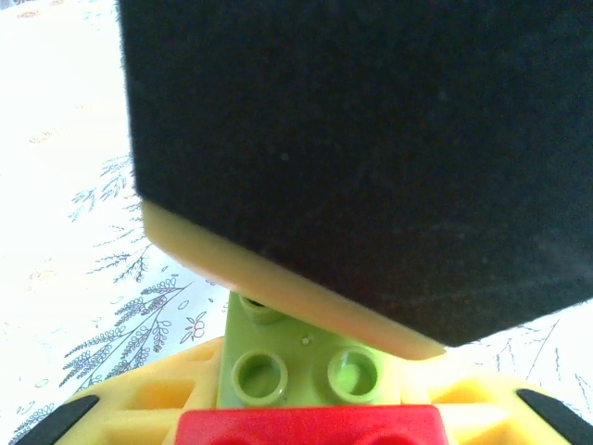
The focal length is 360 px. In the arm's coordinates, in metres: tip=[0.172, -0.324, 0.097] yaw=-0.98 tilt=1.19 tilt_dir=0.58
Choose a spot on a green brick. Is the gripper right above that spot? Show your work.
Green brick: at (301, 366)
Where the gripper would land: (306, 355)
Offset right in the image ≈ -0.001 m
Offset up in the image ≈ -0.011 m
Image right, in the arm's axes = (cos(yaw), sin(yaw)) = (cos(-0.98), sin(-0.98)) = (0.557, -0.830)
Image up, in the arm's axes = (-sin(yaw), cos(yaw)) = (0.830, 0.557)
Move = offset right * image right + offset up * image up = -0.001 * (0.557, -0.830) + (-0.011) * (0.830, 0.557) = (-0.010, -0.005) m
Target = tip + move = (0.172, -0.324) + (-0.010, -0.005) = (0.162, -0.329) m
Length of the move = sqrt((-0.010)^2 + (-0.005)^2) = 0.011 m
Lined up (within 0.02 m)? 0.011 < 0.02, so yes
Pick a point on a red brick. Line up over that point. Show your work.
Red brick: at (306, 426)
Where the gripper would land: (306, 355)
Offset right in the image ≈ 0.000 m
Offset up in the image ≈ -0.024 m
Image right, in the arm's axes = (cos(yaw), sin(yaw)) = (cos(-0.98), sin(-0.98)) = (0.557, -0.830)
Image up, in the arm's axes = (-sin(yaw), cos(yaw)) = (0.830, 0.557)
Move = offset right * image right + offset up * image up = 0.000 * (0.557, -0.830) + (-0.024) * (0.830, 0.557) = (-0.020, -0.013) m
Target = tip + move = (0.172, -0.324) + (-0.020, -0.013) = (0.152, -0.337) m
Length of the move = sqrt((-0.020)^2 + (-0.013)^2) = 0.024 m
Lined up before the move (within 0.02 m)? 0.024 >= 0.02, so no
